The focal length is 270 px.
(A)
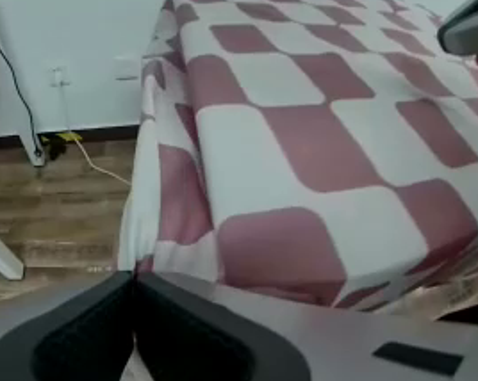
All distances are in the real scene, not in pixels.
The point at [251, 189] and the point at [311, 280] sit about 6.0 centimetres from each other.
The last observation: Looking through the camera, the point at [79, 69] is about 76.2 centimetres away.
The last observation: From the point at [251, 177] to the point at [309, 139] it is 5.9 centimetres.
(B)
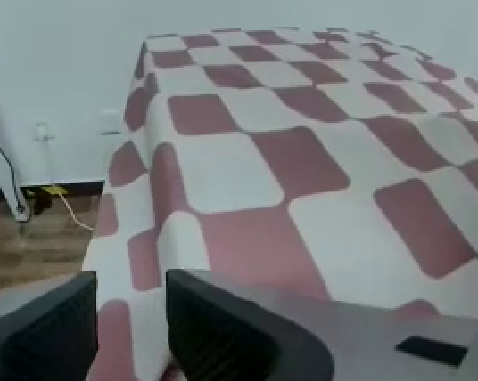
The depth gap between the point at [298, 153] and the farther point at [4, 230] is 54.6 centimetres.
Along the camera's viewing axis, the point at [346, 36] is 56.3 centimetres out.
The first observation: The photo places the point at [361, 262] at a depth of 17.6 centimetres.
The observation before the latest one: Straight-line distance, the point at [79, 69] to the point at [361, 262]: 97.2 centimetres.
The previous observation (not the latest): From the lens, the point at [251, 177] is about 17.6 centimetres away.
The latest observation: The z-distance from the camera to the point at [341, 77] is 38.7 centimetres.
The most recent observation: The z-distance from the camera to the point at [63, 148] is 84.0 centimetres.
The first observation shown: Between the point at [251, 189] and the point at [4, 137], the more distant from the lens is the point at [4, 137].
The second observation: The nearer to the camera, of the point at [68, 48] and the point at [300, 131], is the point at [300, 131].
